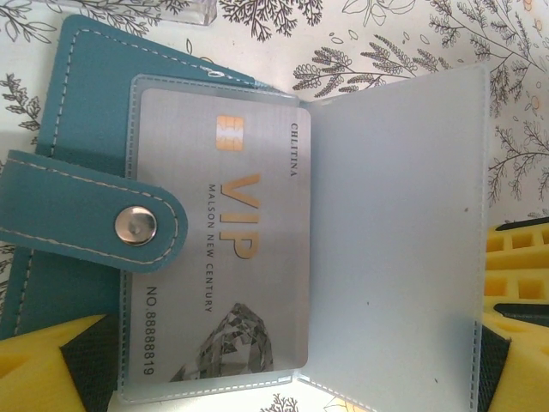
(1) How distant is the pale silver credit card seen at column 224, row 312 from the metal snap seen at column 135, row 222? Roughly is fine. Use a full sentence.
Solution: The distance from the metal snap seen at column 135, row 222 to the pale silver credit card seen at column 224, row 312 is 38 mm.
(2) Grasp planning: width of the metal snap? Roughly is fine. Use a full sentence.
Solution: To fit around the metal snap, the fingers should spread 10 mm.
